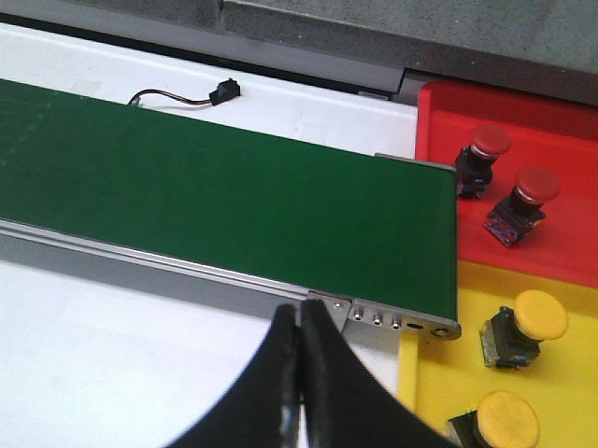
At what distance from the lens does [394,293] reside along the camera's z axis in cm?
34.3

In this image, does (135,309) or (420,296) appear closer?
(420,296)

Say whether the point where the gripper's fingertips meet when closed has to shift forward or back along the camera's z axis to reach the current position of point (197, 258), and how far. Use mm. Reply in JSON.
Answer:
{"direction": "forward", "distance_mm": 231}

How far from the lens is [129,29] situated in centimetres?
59.1

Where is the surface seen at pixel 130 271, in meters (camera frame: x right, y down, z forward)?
(-0.149, 0.052, 0.416)

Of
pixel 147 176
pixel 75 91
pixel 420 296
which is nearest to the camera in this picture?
pixel 420 296

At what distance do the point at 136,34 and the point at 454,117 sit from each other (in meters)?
0.415

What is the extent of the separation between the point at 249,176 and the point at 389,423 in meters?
0.345

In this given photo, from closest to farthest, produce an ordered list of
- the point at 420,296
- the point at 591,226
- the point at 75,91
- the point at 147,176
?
the point at 420,296
the point at 147,176
the point at 591,226
the point at 75,91

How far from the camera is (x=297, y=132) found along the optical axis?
0.536 meters

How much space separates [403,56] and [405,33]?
0.085ft

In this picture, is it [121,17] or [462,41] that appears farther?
[121,17]

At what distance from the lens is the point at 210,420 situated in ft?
0.221

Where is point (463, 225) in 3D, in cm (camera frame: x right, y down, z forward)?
(17.0, 1.2, 46.9)

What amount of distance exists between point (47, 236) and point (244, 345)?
0.176 metres

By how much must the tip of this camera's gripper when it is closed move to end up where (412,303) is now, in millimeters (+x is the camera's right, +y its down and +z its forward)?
(83, 35, 223)

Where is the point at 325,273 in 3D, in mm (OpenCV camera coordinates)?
(22, 46, 349)

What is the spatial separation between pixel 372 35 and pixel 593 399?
40.3 cm

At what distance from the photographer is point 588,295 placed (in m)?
0.407

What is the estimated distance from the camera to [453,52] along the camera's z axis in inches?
19.84

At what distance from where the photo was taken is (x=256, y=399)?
0.236ft

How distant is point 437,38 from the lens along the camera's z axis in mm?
502

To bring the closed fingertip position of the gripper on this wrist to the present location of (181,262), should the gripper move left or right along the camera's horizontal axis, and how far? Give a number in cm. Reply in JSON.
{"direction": "left", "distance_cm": 8.9}

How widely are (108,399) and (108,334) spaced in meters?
0.053

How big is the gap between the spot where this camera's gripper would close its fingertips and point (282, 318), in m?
0.018

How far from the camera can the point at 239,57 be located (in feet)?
1.934
